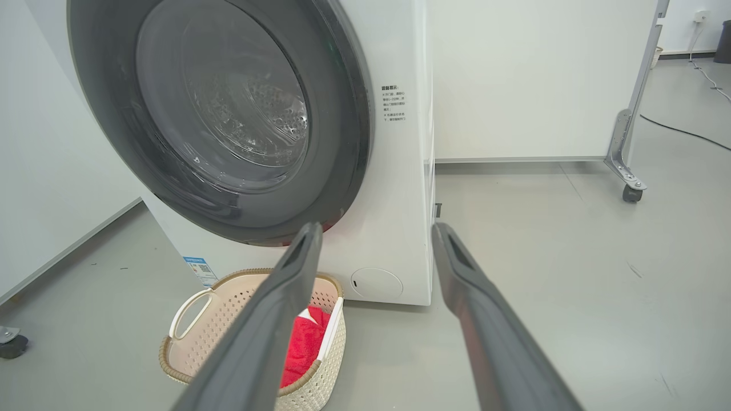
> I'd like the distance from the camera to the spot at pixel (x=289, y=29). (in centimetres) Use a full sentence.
The z-distance from the camera to the spot at pixel (x=289, y=29) is 30.7 cm.
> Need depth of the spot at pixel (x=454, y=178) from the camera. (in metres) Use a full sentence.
The depth of the spot at pixel (x=454, y=178) is 1.047 m.
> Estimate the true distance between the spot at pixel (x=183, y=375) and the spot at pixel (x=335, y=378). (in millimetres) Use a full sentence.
In the real scene, the spot at pixel (x=183, y=375) and the spot at pixel (x=335, y=378) are separated by 226 mm, point to point.
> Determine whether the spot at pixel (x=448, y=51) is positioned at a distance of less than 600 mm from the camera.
No
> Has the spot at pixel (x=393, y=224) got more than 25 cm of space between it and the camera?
Yes
